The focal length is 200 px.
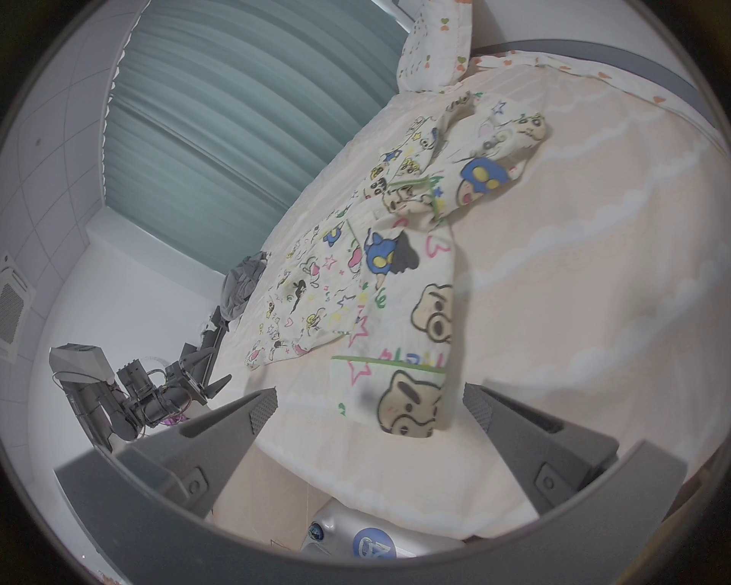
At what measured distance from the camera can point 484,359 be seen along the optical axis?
0.341 feet

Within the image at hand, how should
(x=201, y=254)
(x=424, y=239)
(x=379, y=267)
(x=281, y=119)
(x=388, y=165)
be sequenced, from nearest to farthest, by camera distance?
(x=424, y=239)
(x=379, y=267)
(x=388, y=165)
(x=281, y=119)
(x=201, y=254)

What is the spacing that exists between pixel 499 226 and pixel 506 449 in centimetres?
14.7

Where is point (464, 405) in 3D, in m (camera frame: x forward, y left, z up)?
(0.099, -0.059, -0.066)

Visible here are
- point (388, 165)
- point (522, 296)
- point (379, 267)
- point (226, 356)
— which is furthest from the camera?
point (226, 356)

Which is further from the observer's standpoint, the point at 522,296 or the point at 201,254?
the point at 201,254

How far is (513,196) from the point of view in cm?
13.2

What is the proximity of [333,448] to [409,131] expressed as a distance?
1.719 feet

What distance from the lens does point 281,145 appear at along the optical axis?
4.097 ft

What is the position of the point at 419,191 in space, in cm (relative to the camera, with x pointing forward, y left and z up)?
(17.0, -5.2, 9.6)

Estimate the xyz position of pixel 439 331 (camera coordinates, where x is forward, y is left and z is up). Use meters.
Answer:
(0.112, -0.045, -0.023)

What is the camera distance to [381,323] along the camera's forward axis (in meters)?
0.144

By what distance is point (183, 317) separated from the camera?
2.098 meters

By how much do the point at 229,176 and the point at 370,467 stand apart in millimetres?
2126

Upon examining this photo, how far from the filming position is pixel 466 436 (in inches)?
3.54

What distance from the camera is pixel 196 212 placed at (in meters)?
1.645

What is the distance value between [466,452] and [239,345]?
29.50 inches

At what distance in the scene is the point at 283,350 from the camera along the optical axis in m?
0.299

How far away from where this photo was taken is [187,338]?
2064mm

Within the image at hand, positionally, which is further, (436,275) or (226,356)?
(226,356)

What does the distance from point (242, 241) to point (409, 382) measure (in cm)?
249.6

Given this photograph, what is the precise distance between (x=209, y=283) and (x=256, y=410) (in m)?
3.065

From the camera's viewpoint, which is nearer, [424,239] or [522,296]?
[522,296]
